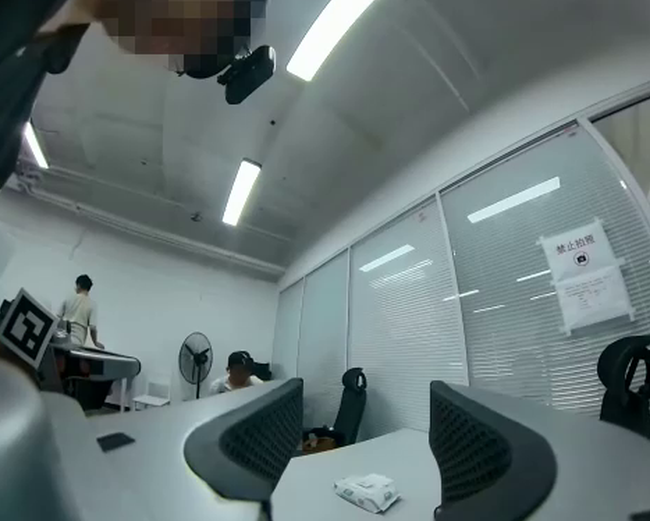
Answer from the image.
<question>Is the point at <507, 197> further away from the camera than the point at <377, 114>?</question>
<answer>No.</answer>
<question>Is the point at <529, 226> further away from the camera than the point at <322, 219>?</question>
<answer>No.</answer>
<question>Is the point at <386, 110> further away from the camera than the point at <344, 429>?</question>
<answer>Yes.</answer>
<question>If I'm looking through this camera, how far away is the point at <416, 145>, in feet?</question>
<answer>5.9 ft.</answer>
<question>I need the actual distance from the point at <344, 429> to the point at <386, 110>, not the on-screen one. (Unit: feet)</question>
<answer>10.0 ft.</answer>
